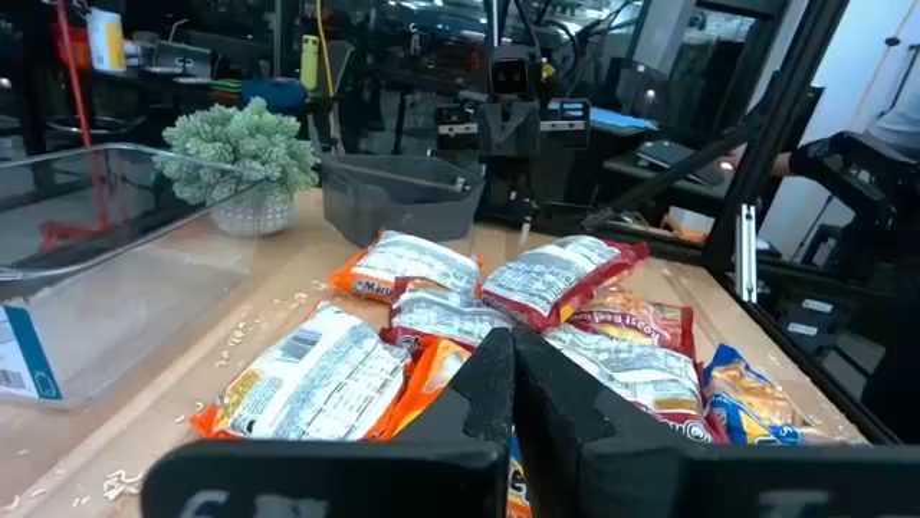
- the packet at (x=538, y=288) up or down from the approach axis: down
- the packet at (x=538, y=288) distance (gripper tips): 26.0 centimetres
